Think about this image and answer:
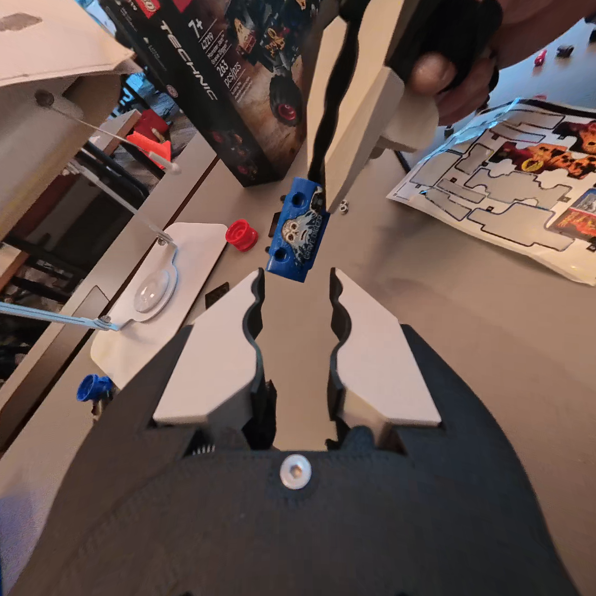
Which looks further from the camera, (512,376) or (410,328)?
(512,376)

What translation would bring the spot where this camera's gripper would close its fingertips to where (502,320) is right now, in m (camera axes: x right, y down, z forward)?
(0.117, 0.028, -0.009)

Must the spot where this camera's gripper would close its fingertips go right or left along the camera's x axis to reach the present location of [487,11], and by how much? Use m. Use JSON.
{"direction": "right", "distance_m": 0.077}

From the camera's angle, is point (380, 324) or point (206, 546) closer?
point (206, 546)

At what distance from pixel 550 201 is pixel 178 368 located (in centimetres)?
21.9

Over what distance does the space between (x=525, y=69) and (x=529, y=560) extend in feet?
1.06

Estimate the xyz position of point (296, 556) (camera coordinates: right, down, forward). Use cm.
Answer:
(0.0, 4.1, 3.9)

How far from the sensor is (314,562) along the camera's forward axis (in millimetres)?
39

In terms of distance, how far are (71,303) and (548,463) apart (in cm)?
64.8

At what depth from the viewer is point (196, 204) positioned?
0.40m

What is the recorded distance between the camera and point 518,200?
162mm

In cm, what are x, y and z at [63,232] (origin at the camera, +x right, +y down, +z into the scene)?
(-100.7, -28.0, 107.2)

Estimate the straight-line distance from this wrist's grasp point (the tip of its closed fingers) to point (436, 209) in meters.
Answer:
0.12

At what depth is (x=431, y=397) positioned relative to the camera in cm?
6.7

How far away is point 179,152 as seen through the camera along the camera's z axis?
284.5cm

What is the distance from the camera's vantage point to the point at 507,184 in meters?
0.17

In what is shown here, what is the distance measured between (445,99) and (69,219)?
1.42 meters

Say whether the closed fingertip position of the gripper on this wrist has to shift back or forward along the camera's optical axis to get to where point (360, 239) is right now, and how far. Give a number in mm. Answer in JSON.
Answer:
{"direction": "forward", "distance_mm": 63}

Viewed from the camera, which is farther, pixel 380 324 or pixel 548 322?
pixel 548 322

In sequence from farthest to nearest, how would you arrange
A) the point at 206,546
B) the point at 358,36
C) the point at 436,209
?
the point at 436,209, the point at 358,36, the point at 206,546

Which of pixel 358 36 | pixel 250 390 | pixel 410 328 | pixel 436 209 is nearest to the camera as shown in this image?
pixel 250 390

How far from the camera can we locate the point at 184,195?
43.3 cm

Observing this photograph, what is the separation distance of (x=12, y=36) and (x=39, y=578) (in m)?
0.30

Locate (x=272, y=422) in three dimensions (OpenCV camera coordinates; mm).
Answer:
(-19, 90, 181)

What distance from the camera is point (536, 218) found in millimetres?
152

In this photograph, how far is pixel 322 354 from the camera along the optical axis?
187mm

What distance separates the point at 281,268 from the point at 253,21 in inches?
10.32
